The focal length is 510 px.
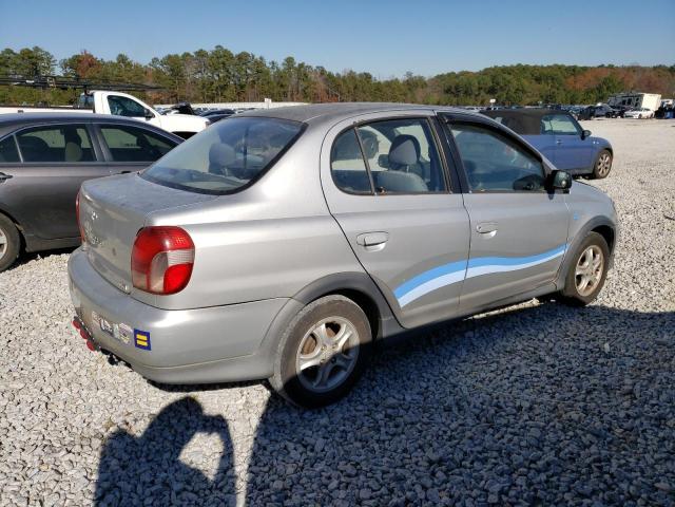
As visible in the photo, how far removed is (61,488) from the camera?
7.83ft

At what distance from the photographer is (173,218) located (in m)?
2.43

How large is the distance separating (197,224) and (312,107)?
1308 mm

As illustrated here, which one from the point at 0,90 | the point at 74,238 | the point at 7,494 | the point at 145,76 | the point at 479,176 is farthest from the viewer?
the point at 145,76

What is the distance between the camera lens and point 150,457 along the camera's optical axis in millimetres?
2617

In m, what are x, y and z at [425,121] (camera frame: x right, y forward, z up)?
(0.59, 3.42, 0.88)

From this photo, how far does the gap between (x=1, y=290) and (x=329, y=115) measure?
3.82m

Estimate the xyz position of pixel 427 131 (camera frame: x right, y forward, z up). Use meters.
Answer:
(0.61, 3.42, 0.82)

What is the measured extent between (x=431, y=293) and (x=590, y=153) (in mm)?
11259

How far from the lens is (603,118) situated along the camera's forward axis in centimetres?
6022

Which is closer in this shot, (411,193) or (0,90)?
(411,193)

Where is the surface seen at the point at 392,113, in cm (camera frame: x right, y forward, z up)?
(36, 330, 91)

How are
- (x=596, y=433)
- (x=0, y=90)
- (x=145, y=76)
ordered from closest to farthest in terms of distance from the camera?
(x=596, y=433) < (x=0, y=90) < (x=145, y=76)

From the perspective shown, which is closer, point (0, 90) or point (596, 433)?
point (596, 433)

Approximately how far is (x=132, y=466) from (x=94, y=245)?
4.13 feet

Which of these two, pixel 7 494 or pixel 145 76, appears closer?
pixel 7 494

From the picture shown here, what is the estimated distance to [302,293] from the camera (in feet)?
8.87

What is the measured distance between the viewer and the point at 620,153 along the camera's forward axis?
1939 cm

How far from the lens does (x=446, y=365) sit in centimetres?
357

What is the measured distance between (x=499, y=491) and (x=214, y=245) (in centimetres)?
178

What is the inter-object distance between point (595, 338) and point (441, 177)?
6.18 feet

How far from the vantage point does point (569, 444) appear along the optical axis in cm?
273

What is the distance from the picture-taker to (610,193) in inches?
418
